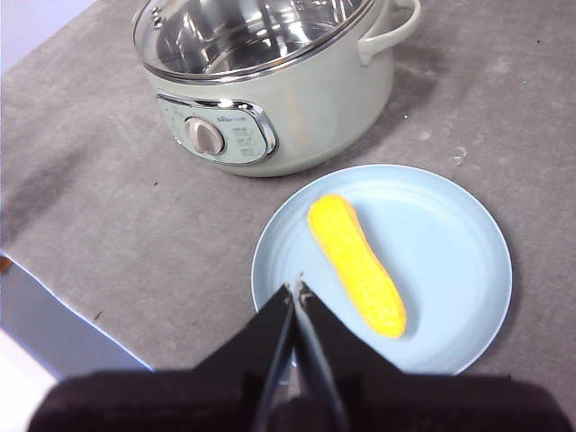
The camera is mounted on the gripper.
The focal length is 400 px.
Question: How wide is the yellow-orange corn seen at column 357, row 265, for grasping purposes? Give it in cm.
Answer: 3.5 centimetres

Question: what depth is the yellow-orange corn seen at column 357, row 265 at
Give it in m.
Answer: 0.322 metres

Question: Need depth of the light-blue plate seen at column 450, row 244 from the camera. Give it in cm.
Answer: 33.8 centimetres

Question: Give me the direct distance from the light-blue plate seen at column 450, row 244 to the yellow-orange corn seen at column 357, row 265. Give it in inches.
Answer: 3.3 inches

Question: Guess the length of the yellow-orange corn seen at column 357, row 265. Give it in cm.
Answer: 12.9 centimetres

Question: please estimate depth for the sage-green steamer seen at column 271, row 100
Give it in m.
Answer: 0.324 metres

